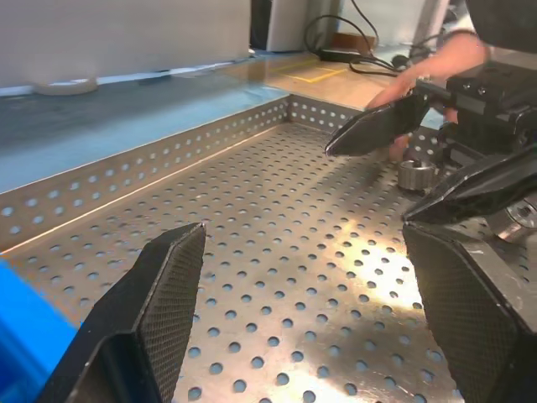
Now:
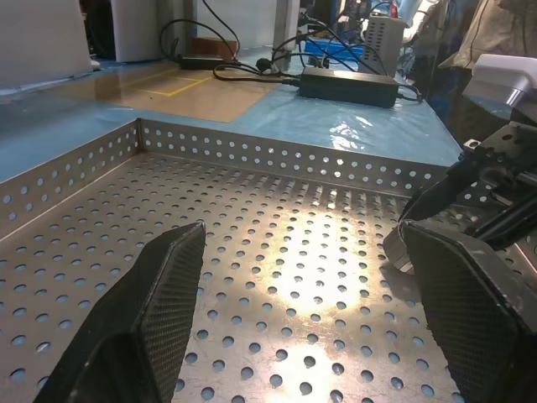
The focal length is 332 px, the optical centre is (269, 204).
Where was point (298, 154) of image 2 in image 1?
[420, 137]
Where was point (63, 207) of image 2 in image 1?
[234, 149]
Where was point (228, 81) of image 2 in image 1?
[362, 73]
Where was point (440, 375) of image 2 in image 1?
hidden
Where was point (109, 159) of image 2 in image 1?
[265, 122]
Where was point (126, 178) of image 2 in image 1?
[276, 137]
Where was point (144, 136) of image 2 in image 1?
[293, 109]
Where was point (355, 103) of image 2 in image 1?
hidden
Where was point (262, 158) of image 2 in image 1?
hidden
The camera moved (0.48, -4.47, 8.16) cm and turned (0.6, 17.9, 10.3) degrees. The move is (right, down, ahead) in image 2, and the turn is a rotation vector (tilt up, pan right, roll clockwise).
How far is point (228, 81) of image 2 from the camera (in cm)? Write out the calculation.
Match in image 1: (362, 73)
Lens distortion: small
Corrected for the turn = (362, 73) rotated by (-0.6, -17.9, -10.3) degrees = (233, 75)
Parallax in y = 75 - 81 = -6 px, too small to triangulate
Depth: about 76.7 cm
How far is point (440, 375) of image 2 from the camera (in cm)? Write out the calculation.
Match in image 1: hidden, so can't triangulate
Depth: about 16.6 cm
